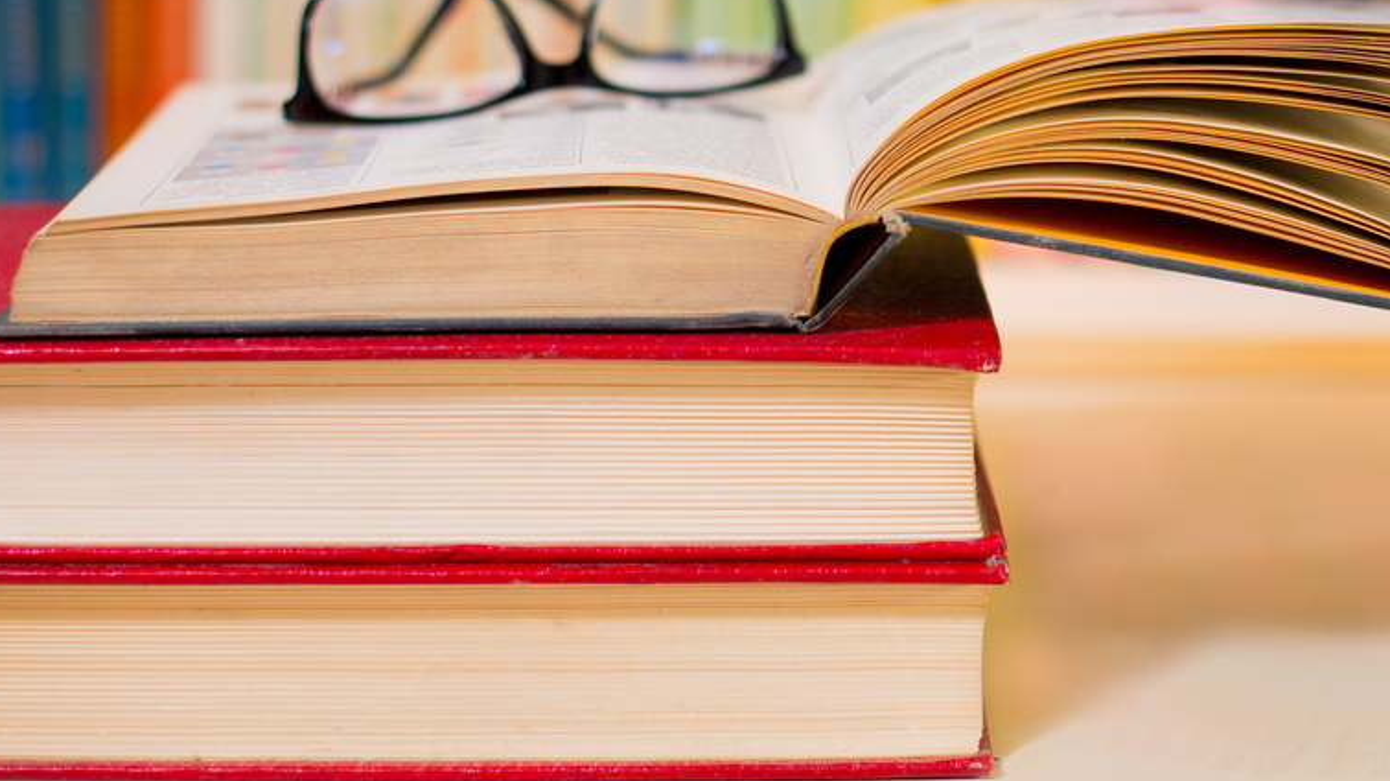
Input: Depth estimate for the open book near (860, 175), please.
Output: 19.8 in
